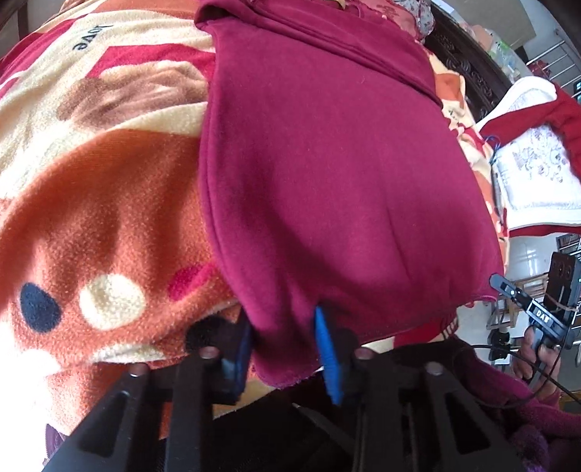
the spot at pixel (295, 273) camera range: 12.1 centimeters
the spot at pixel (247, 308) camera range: 10.3 centimeters
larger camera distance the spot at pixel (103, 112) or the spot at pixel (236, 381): the spot at pixel (103, 112)
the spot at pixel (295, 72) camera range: 18.1 centimeters
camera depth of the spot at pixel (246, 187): 12.4 centimeters
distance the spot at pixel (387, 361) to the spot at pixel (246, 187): 10.6 centimeters
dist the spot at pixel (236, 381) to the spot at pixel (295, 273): 6.5 centimeters
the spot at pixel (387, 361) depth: 7.0 centimeters
